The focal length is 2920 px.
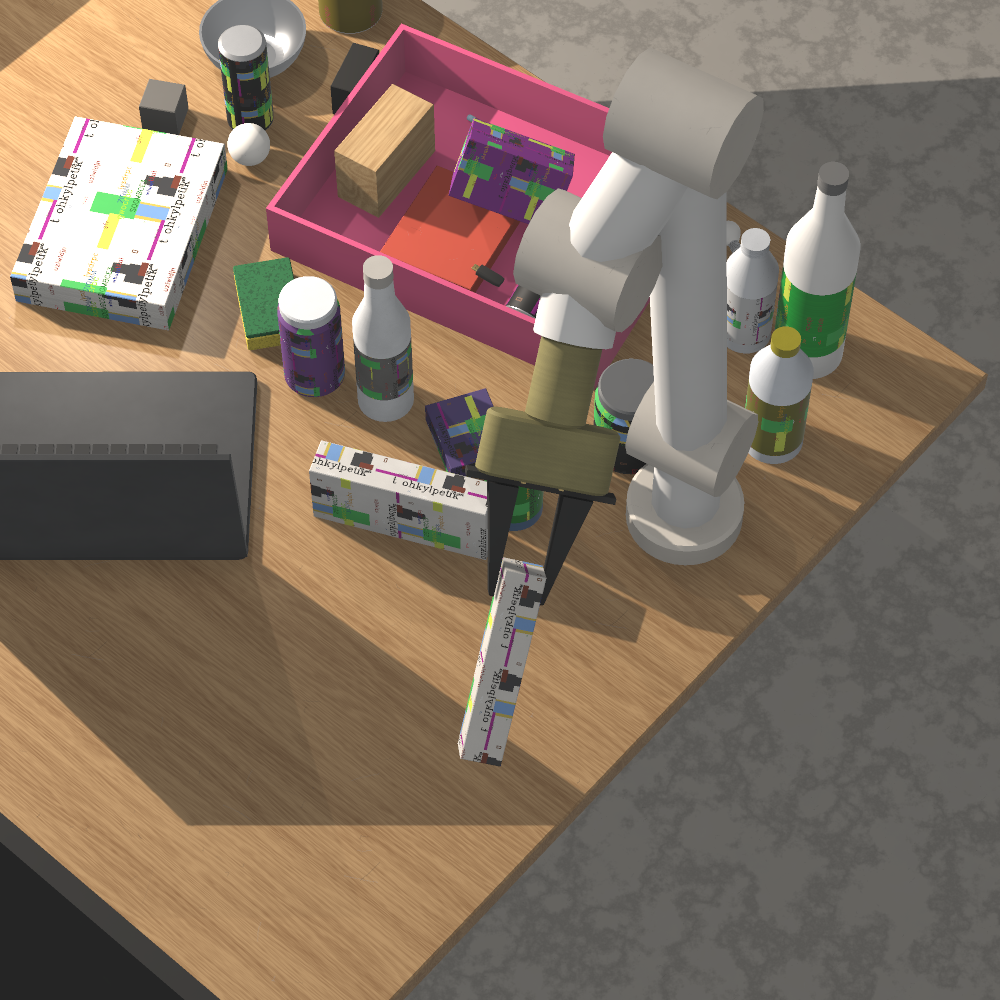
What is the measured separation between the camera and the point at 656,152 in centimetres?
236.8

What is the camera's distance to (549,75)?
14.821 ft

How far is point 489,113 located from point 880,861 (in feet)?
3.760

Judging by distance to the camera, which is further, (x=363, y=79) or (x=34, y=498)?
(x=363, y=79)

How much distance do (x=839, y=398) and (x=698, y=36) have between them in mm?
1577

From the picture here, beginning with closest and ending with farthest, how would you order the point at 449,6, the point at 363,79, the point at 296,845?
the point at 296,845, the point at 363,79, the point at 449,6

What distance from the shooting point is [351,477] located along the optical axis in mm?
2951

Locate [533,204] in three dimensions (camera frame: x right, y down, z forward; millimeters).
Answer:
(36, -319, 3150)

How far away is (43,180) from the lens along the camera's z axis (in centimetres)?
327.0

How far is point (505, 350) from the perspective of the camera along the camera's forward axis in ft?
10.294

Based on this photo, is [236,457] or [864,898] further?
[864,898]

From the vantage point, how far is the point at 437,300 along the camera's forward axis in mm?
3127

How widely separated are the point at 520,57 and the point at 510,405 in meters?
1.549

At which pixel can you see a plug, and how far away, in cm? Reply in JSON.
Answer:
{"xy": [488, 275], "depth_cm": 316.0}

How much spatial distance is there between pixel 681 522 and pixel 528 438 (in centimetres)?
46.7

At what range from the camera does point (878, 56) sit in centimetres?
453.7

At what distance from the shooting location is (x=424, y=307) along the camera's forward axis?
315.1 cm

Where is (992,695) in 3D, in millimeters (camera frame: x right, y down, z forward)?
(663, 263, 3928)
